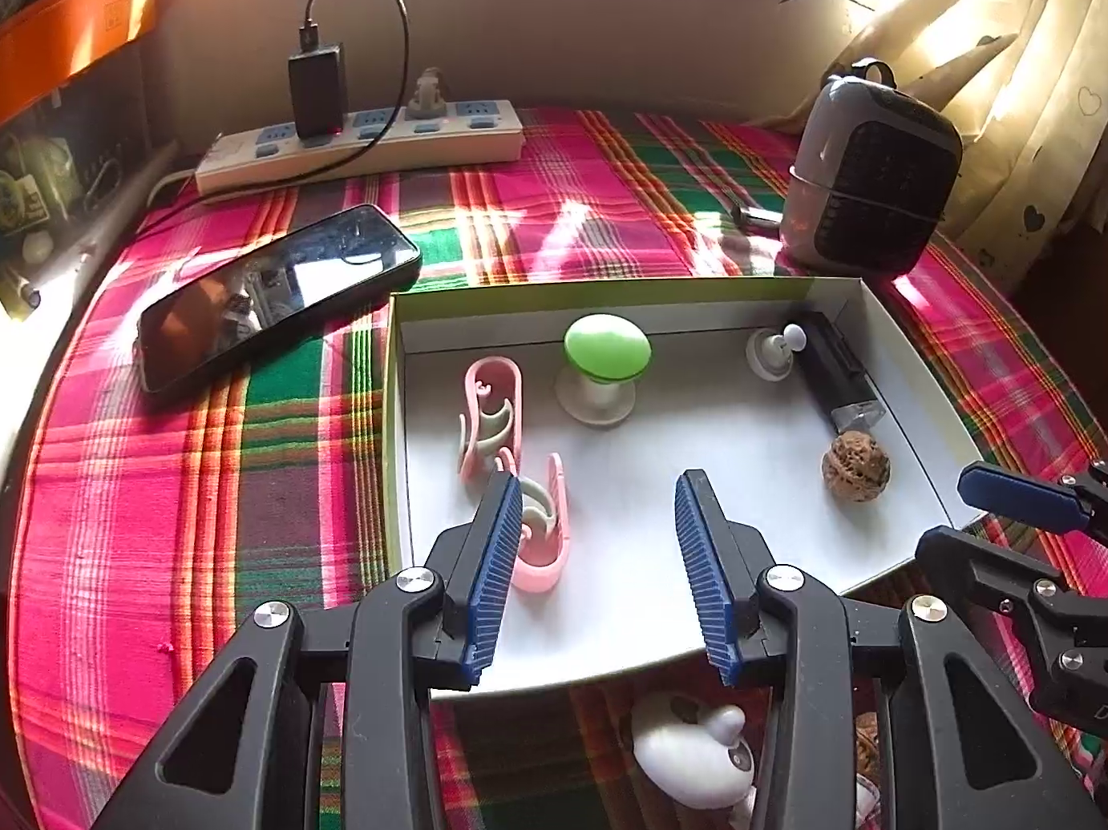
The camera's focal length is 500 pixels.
Suppose the picture is rotated 270 degrees counterclockwise. Is the phone near column 251, row 308 then in the bottom or top half?

top

If the arm adds an item to the left end of the row formed by the green-capped mushroom toy near column 607, row 351 and the phone near column 251, row 308, which one does it go next to, the green-capped mushroom toy near column 607, row 351 or the phone near column 251, row 308?

the phone

In a depth visualization where nearer surfaces are drawn brighter, which would appear brighter, the phone near column 251, row 308 or the power strip near column 478, row 130?

the phone

With +z pointing forward from the camera, does the green-capped mushroom toy near column 607, row 351 have the lesser z coordinate compared with the power strip near column 478, row 130?

yes

